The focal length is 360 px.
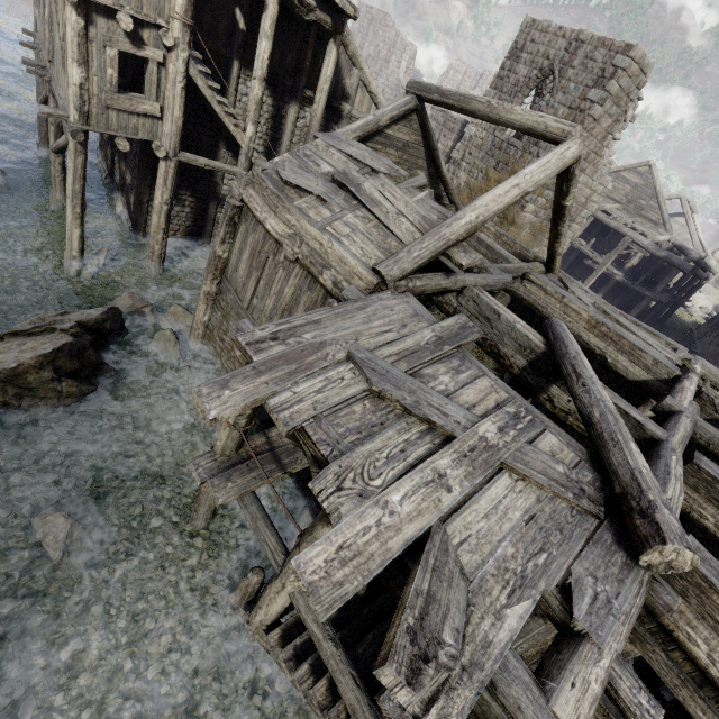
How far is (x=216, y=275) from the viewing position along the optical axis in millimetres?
9547

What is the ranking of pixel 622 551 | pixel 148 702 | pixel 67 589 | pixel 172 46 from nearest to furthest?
pixel 622 551 < pixel 148 702 < pixel 67 589 < pixel 172 46

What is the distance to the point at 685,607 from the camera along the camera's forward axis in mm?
3812

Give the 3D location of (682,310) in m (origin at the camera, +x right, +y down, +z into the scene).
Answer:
(31.92, -4.83, 35.53)

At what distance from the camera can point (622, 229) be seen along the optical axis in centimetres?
2442

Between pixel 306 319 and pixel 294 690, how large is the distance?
20.6 feet

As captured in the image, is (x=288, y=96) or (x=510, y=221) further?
(x=510, y=221)

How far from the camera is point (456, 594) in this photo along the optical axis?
2840 mm

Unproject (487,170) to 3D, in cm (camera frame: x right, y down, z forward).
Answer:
(663, -984, 1869)

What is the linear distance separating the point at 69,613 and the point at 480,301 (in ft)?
29.9

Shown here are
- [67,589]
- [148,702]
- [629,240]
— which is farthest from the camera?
[629,240]

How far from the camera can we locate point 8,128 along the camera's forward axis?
1748 centimetres

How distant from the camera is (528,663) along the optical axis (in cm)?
519

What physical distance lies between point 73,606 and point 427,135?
13.7 meters

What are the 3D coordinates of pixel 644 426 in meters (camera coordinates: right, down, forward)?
(4.59, 1.08, 5.79)

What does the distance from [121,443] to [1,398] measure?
2329 millimetres

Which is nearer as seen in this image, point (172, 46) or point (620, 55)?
point (172, 46)

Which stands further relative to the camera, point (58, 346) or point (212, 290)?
point (212, 290)

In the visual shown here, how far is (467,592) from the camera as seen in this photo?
294cm

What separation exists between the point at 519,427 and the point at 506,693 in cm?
244

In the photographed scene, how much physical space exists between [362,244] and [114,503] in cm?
718

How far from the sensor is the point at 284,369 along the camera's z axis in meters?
4.18

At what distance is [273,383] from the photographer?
157 inches
